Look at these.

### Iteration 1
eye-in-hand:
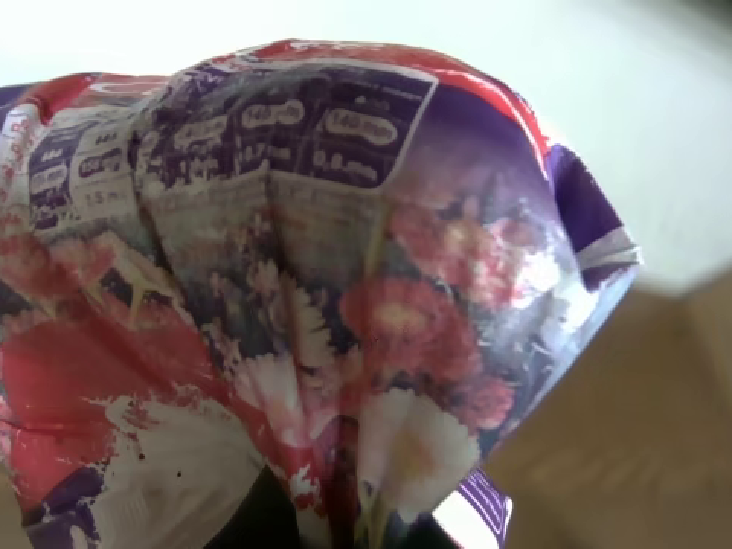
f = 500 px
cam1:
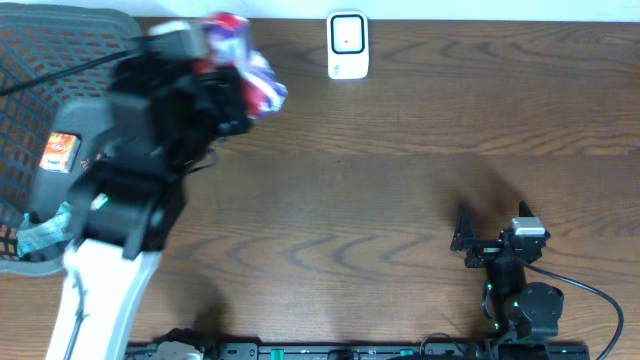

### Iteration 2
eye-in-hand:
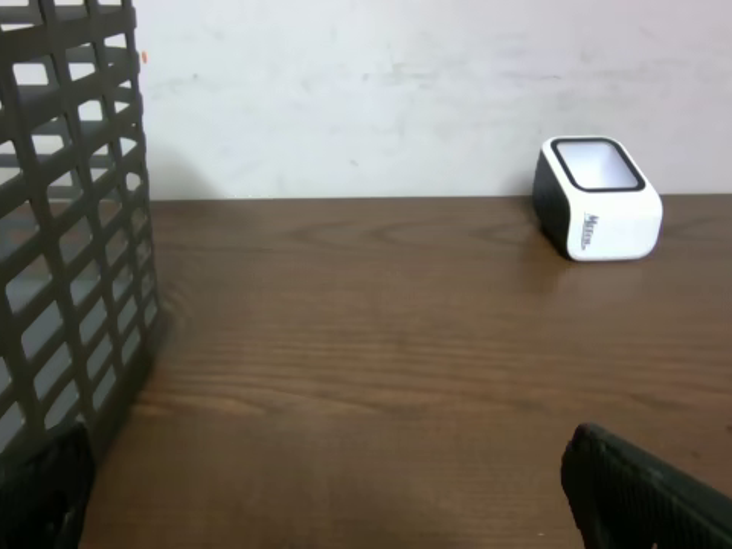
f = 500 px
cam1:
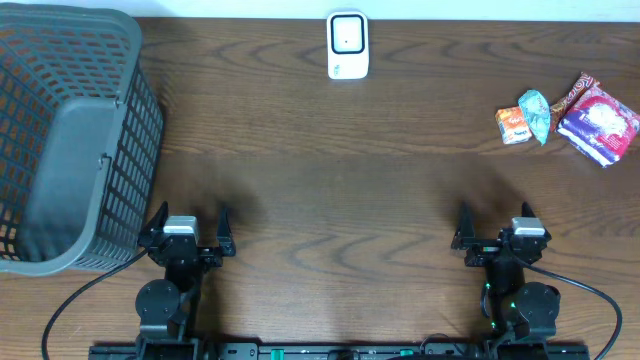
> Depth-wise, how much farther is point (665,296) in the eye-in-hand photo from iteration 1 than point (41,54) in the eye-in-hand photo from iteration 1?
about 57.1 centimetres
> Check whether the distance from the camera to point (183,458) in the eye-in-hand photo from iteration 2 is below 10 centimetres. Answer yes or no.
no
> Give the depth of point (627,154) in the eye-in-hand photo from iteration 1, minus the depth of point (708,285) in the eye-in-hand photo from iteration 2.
17.9 centimetres
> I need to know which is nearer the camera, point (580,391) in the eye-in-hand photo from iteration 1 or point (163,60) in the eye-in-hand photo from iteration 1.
point (163,60) in the eye-in-hand photo from iteration 1
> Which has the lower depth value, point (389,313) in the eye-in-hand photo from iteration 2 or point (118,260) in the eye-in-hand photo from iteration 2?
point (118,260) in the eye-in-hand photo from iteration 2
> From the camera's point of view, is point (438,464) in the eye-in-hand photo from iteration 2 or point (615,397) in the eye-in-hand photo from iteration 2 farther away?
point (615,397) in the eye-in-hand photo from iteration 2
